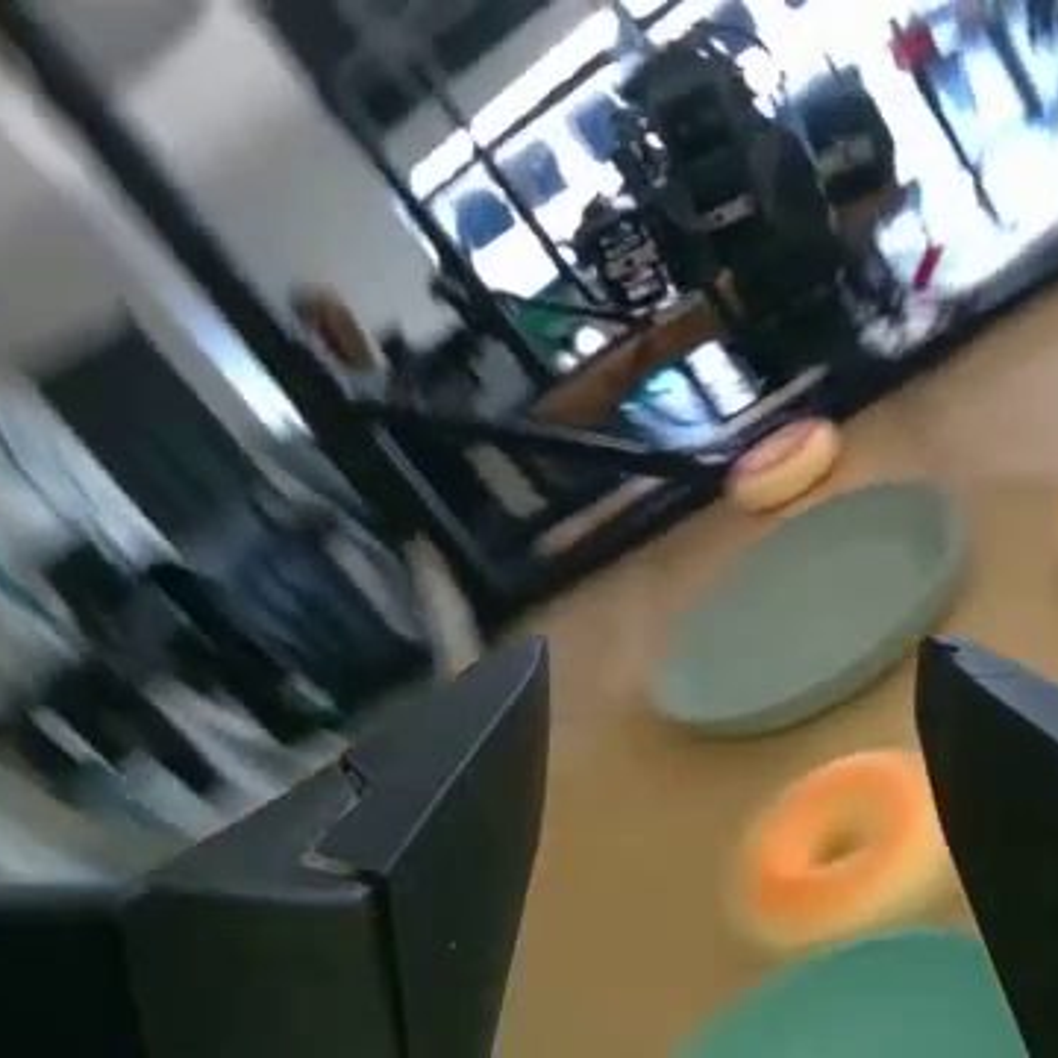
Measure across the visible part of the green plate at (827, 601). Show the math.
Real span ≈ 17.5 cm
Edges: (675, 721), (951, 506)
Apparent span = √((951 - 675)² + (721 - 506)²) = 350 px
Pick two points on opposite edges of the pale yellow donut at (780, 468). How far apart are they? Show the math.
Real span ≈ 8.7 cm
Edges: (732, 500), (835, 431)
Apparent span = √((835 - 732)² + (500 - 431)²) = 124 px
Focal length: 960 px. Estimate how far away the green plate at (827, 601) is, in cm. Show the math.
Distance from the camera = focal length · real span / apparent span = 960 · 17.5 / 350 = 48.0 cm
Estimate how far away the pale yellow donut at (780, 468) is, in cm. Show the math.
Distance from the camera = focal length · real span / apparent span = 960 · 8.7 / 124 = 67.4 cm
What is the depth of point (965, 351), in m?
0.709
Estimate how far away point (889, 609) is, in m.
0.460
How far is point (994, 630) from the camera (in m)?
0.405
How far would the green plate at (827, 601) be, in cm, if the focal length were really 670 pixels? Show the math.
Distance from the camera = focal length · real span / apparent span = 670 · 17.5 / 350 = 33.5 cm
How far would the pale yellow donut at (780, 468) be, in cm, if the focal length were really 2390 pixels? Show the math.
Distance from the camera = focal length · real span / apparent span = 2390 · 8.7 / 124 = 167.7 cm
